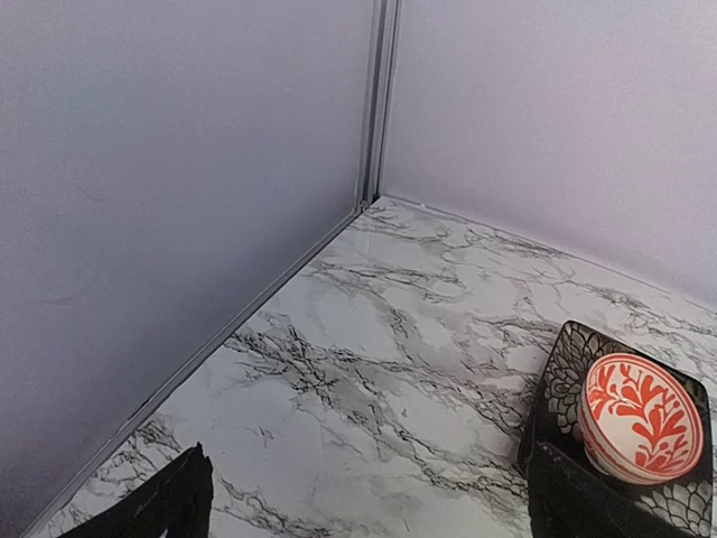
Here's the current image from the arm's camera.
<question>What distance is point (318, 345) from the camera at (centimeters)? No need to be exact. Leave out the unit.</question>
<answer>34</answer>
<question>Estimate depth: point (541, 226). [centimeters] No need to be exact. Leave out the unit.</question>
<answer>54</answer>
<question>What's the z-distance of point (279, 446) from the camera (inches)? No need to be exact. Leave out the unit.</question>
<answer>10</answer>
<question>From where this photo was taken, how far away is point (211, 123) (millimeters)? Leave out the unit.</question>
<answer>290</answer>
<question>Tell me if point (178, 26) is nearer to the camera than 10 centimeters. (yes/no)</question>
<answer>No</answer>
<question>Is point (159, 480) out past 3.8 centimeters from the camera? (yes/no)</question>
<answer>Yes</answer>
